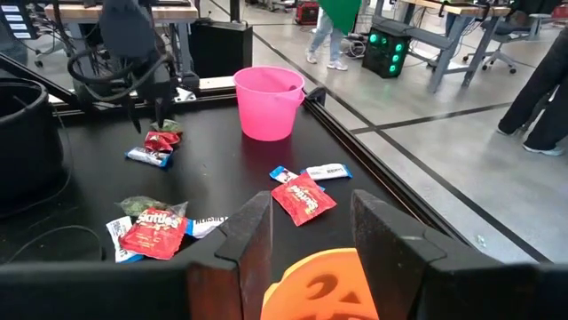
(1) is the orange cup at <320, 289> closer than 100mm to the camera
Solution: No
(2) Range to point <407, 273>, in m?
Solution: 0.067m
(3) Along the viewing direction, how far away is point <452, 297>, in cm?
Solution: 5.3cm
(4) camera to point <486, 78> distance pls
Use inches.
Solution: 145.7in
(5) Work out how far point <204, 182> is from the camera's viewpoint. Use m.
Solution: 0.499m
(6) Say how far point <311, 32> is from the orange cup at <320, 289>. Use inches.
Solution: 207.4in
